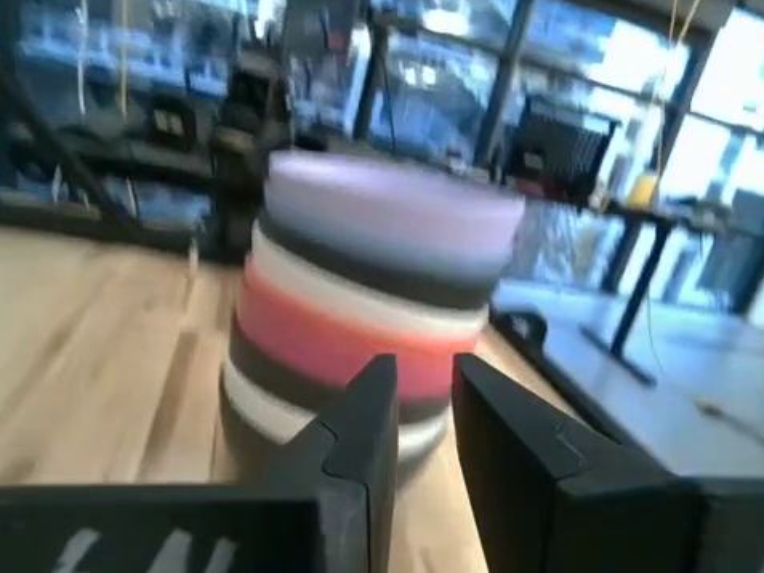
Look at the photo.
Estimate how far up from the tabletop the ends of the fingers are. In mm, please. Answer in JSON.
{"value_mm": 198}

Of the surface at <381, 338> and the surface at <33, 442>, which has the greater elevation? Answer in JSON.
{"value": "surface at <381, 338>"}

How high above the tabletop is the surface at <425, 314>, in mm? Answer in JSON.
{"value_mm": 162}

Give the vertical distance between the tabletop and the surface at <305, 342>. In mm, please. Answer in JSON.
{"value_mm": 133}

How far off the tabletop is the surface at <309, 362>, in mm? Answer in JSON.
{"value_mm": 124}

